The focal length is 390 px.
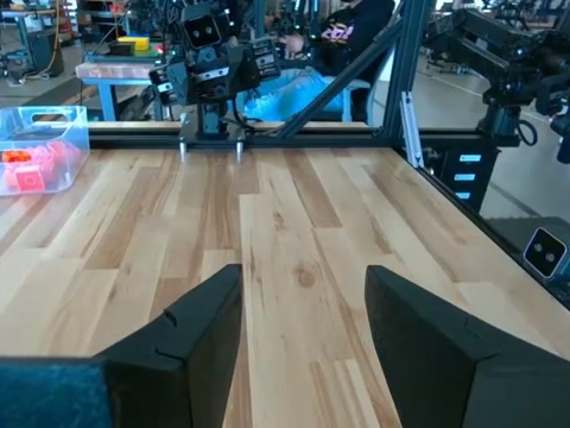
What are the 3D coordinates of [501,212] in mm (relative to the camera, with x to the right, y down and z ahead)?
(1387, -11, 2483)

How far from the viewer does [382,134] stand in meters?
0.786

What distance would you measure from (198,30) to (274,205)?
266 millimetres

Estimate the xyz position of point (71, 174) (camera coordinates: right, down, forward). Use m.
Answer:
(-0.327, -0.061, 0.579)

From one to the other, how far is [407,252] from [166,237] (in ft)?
0.950

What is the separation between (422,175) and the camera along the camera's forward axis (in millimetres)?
674

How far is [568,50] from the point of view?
67.3 cm

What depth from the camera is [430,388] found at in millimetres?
73

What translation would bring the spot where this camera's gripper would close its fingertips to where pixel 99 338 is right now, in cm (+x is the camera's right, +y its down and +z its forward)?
(-16.7, 8.7, 21.4)

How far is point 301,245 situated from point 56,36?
4.957m

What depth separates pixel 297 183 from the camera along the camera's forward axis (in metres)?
0.617

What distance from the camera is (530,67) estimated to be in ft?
2.381

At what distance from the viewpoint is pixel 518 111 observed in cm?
80.2

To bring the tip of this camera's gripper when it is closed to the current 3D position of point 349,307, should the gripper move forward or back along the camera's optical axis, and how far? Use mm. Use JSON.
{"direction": "forward", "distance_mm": 263}

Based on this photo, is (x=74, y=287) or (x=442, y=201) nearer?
(x=74, y=287)

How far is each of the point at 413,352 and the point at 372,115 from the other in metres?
2.108

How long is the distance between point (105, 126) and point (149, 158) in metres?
0.168

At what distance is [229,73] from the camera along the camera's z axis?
0.550 meters

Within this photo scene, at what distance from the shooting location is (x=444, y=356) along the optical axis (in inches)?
2.65

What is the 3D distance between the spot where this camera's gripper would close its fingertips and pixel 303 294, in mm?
283

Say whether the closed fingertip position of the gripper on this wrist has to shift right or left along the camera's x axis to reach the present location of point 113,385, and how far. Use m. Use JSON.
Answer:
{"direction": "left", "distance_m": 0.024}

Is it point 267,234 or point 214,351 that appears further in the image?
point 267,234

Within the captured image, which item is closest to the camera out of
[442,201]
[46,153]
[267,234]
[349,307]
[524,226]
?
[349,307]

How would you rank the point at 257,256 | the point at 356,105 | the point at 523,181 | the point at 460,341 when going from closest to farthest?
the point at 460,341 → the point at 257,256 → the point at 356,105 → the point at 523,181

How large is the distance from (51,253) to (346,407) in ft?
1.153

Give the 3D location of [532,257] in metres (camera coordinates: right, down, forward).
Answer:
(0.271, 0.048, 0.424)

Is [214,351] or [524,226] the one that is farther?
[524,226]
